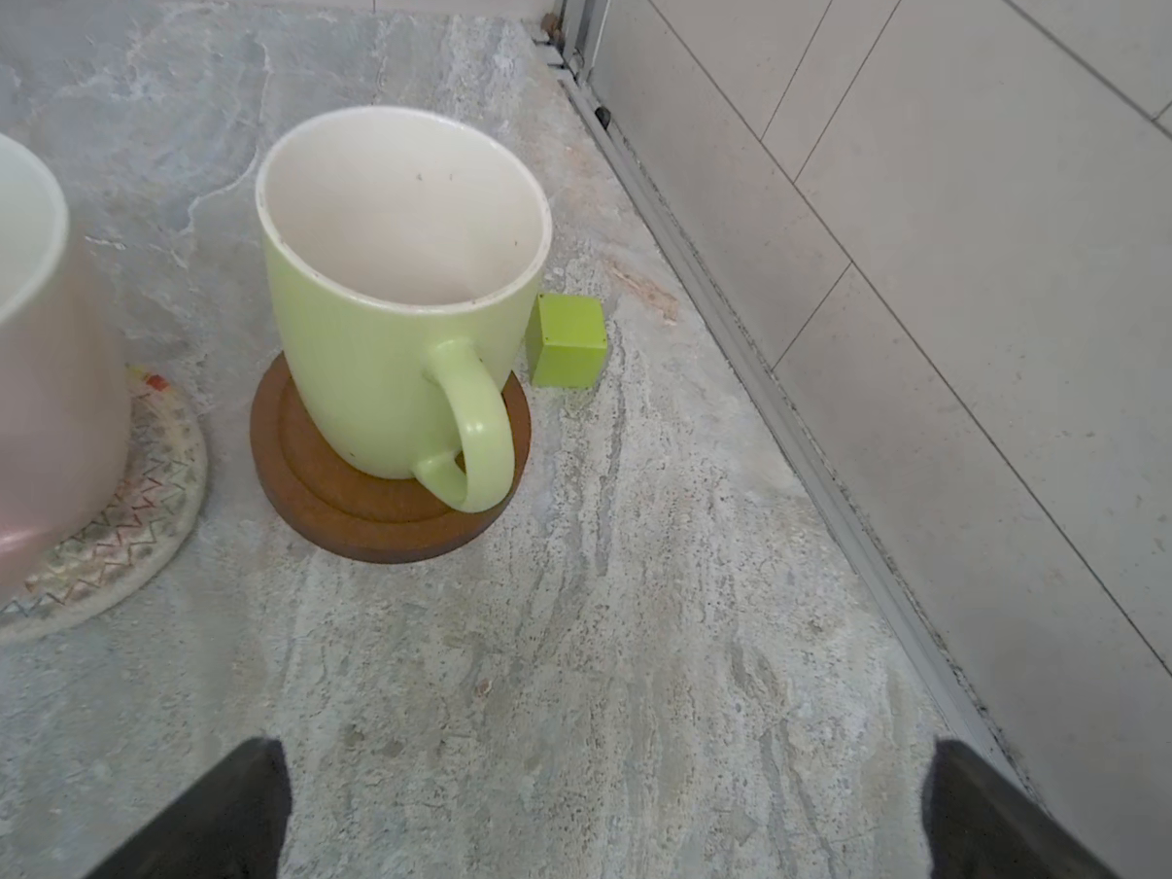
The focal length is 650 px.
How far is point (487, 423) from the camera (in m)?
0.168
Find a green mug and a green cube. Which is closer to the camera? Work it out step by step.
Green mug: pixel (404, 217), depth ≈ 22.8 cm
Green cube: pixel (567, 338), depth ≈ 29.0 cm
Depths: 22.8 < 29.0
Answer: green mug
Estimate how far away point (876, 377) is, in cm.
35.7
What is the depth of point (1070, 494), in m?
0.282
